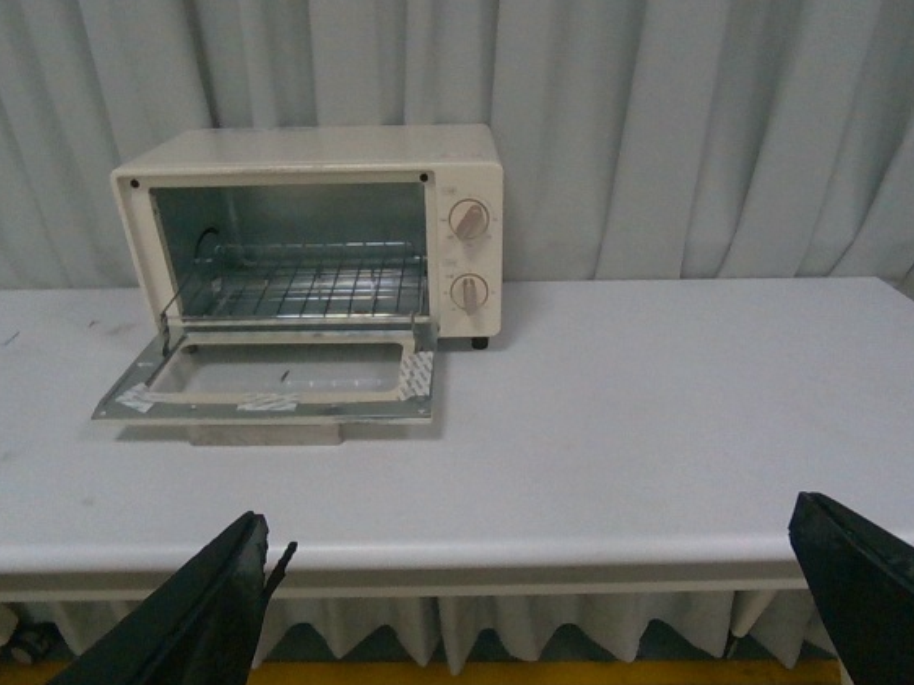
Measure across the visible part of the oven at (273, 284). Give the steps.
True size ≈ 35.5 cm
Edge pixels: (142, 284), (500, 284)
Size in pixels = 500 - 142 = 358 px
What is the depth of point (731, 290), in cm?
84.6
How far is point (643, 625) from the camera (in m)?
1.01
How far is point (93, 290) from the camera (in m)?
0.86
